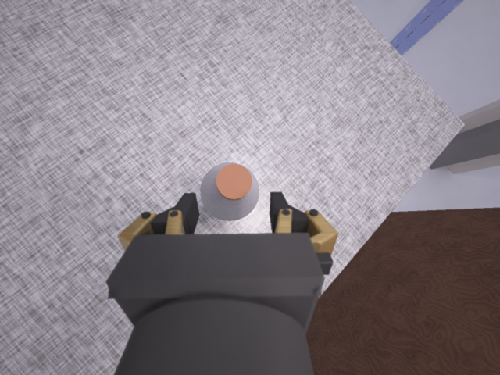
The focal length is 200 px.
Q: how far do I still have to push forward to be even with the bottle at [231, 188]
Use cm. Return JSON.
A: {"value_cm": 3.1}
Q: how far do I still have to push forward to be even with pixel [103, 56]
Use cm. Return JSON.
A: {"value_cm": 33.3}
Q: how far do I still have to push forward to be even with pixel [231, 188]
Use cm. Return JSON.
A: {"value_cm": 3.1}
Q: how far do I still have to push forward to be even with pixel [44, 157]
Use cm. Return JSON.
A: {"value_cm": 19.5}
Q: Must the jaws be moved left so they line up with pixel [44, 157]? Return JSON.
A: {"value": true}
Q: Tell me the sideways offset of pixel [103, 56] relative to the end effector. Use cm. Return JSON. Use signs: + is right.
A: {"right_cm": -25.4}
